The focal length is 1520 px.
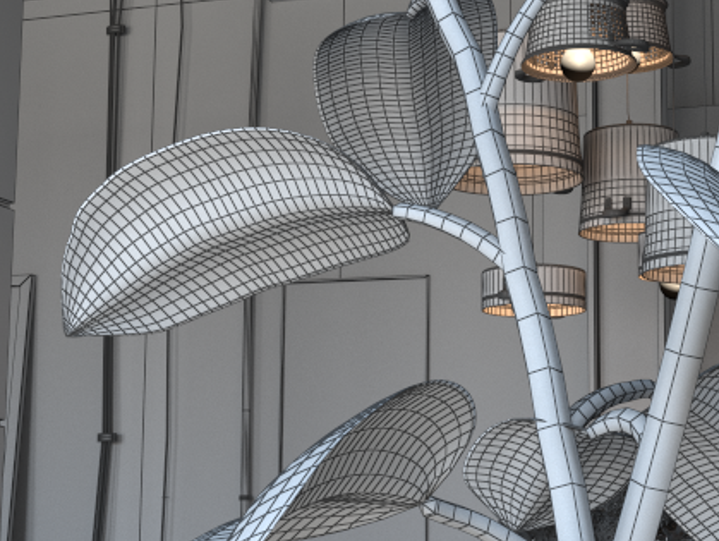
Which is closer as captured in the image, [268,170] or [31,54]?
[268,170]

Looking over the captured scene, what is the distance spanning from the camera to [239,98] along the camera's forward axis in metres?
7.37

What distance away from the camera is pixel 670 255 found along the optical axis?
336 cm

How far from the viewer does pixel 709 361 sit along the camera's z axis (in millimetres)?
6229

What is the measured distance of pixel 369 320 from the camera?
6953mm

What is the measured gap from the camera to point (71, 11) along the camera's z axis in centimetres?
777

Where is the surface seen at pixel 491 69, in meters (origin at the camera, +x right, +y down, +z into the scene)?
(0.04, -0.06, 0.47)

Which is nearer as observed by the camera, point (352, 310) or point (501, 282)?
point (501, 282)

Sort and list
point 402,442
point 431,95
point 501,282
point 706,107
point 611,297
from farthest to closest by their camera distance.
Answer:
1. point 706,107
2. point 611,297
3. point 501,282
4. point 431,95
5. point 402,442

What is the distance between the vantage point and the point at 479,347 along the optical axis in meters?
6.76

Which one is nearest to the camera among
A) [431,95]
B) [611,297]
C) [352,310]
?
[431,95]

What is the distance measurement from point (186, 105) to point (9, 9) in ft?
5.52

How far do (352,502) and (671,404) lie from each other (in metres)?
0.08

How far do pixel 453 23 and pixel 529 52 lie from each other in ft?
11.1

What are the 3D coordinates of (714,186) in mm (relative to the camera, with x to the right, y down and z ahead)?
(69, -16, 296)

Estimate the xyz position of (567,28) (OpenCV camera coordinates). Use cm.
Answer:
(51, -60, 375)

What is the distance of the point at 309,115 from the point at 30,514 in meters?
2.36

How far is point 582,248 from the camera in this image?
21.3ft

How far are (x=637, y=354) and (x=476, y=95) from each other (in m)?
5.53

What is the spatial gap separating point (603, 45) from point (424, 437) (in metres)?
3.51

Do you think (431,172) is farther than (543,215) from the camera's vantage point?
No

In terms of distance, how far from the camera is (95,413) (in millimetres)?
7379

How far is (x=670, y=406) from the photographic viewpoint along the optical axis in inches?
14.3
